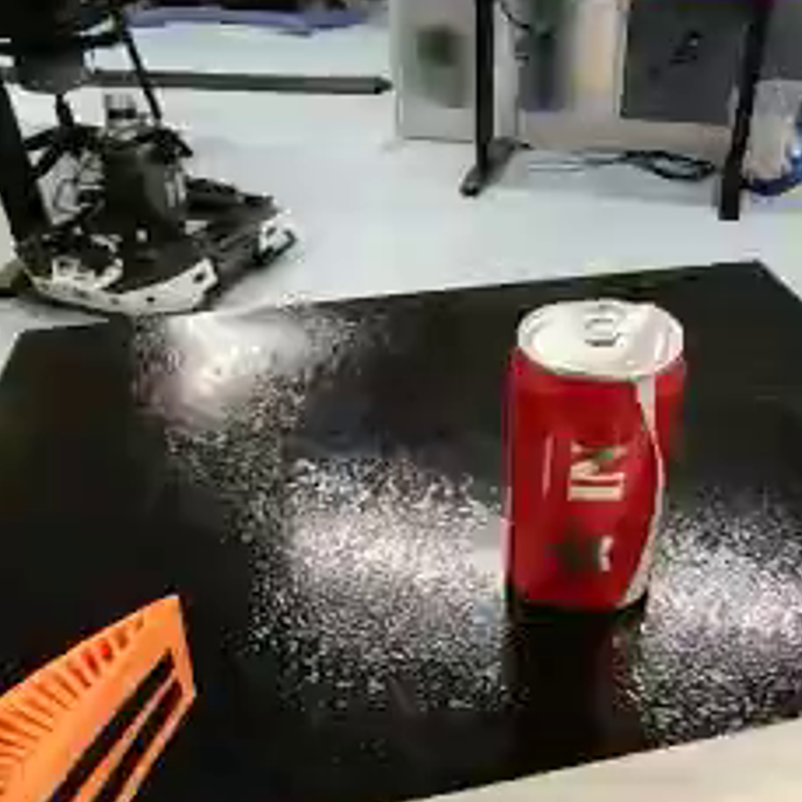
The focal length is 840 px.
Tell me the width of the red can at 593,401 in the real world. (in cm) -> Roughly 5.2 centimeters.
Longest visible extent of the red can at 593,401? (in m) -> around 0.111 meters
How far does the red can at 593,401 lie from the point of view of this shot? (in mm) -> Close to 258 millimeters.
